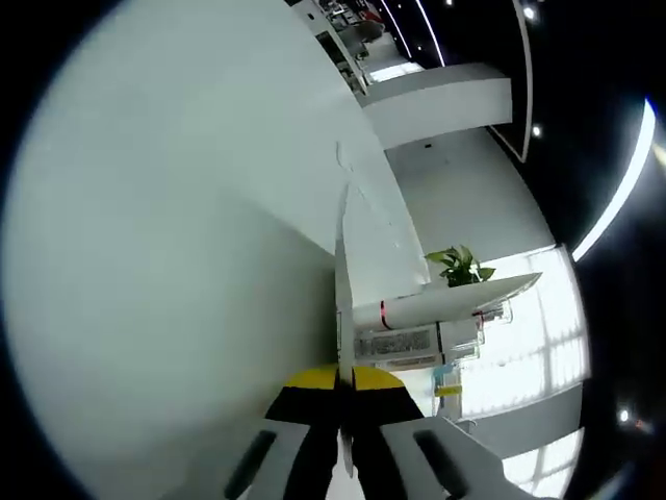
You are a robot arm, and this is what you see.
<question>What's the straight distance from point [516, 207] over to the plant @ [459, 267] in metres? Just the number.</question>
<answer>2.151</answer>
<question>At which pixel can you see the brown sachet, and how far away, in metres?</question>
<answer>Not in this picture</answer>
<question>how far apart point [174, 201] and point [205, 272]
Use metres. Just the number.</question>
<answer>0.037</answer>
